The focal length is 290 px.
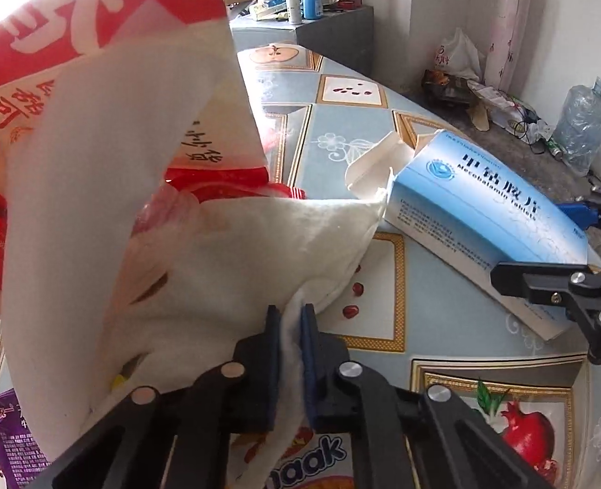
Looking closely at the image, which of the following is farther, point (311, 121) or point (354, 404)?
point (311, 121)

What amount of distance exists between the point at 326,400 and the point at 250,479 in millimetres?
51

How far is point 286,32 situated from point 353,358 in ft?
2.771

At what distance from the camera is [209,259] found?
12.3 cm

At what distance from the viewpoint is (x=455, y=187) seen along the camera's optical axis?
136 millimetres

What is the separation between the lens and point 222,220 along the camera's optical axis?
13.3 centimetres

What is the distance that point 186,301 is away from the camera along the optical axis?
0.113 m

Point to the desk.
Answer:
(379,338)

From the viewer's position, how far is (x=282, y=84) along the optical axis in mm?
272

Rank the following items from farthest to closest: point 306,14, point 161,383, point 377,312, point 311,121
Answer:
1. point 306,14
2. point 311,121
3. point 377,312
4. point 161,383

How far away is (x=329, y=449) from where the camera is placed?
93 mm

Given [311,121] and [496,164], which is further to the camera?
[311,121]

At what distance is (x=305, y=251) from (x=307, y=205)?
0.024 meters

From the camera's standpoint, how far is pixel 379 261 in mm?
154

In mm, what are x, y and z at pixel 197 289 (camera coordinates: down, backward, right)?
(19, -115, -44)

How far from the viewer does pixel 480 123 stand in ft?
3.175

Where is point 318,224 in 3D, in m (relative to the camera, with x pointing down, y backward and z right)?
(-0.009, -0.135, 0.009)

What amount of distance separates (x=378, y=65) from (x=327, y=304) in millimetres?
1360

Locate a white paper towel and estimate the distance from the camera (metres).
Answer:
(239,259), 0.125 metres
